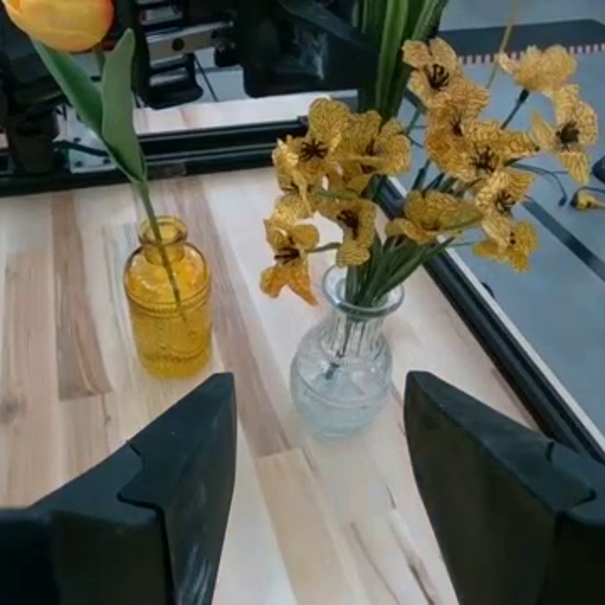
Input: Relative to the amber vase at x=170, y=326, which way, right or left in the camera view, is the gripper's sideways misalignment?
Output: right
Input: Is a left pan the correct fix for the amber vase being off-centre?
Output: yes
